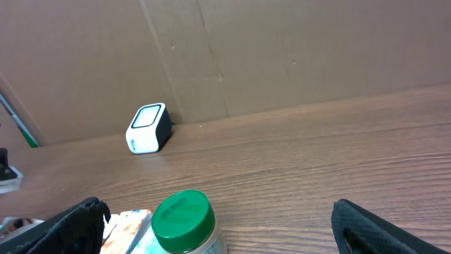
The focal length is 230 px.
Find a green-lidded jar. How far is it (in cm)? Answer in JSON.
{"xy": [185, 226], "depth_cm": 22.8}
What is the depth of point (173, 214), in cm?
24.8
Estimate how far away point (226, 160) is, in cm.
46.6
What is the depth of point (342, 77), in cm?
55.1
